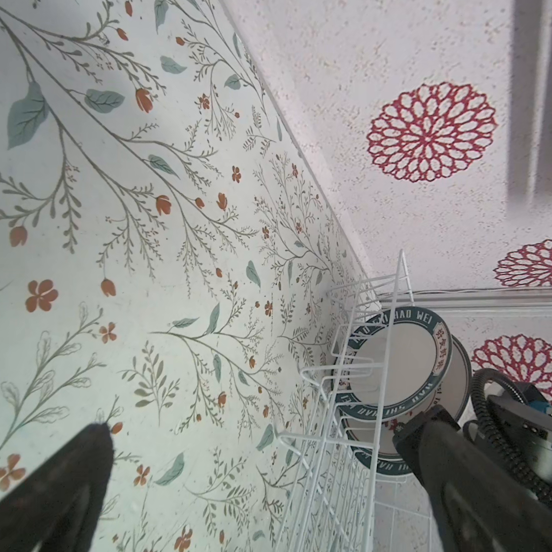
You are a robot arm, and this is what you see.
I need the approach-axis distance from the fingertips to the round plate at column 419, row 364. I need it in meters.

0.259 m along the approach axis.

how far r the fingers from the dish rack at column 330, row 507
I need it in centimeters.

The gap is 44.5 cm.

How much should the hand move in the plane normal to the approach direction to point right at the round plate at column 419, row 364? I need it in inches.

It's 7.9 in to the right and 8.9 in down.

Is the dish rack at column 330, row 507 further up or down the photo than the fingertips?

In the photo, the dish rack at column 330, row 507 appears further down.

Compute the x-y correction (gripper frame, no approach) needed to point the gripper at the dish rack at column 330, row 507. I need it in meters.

Aligning the claw with the dish rack at column 330, row 507 in the gripper frame takes 0.087 m to the right and 0.393 m down.

